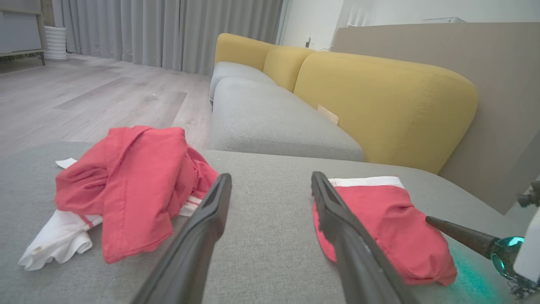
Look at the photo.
Which lies at a shorter distance from the camera: the folded garment at (400, 228) or point (493, 204)? Tell me briefly. Answer: The folded garment at (400, 228) is nearer the lens.
For my depth test, please say which of the crumpled garment at (126, 177) and point (128, 119) is the farther object. Tell me briefly. Answer: The more distant is point (128, 119).
Can you measure the folded garment at (400, 228) to point (66, 25)? Tell me briefly. Answer: Roughly 168.1 inches in a straight line.
How far does the camera sit from point (234, 166)? Tell me briefly. Answer: The camera is 15.2 inches from point (234, 166).
Now determine: point (494, 33) or point (379, 191), which is farther from the camera? Tell me briefly. Answer: Point (494, 33) lies farther out.
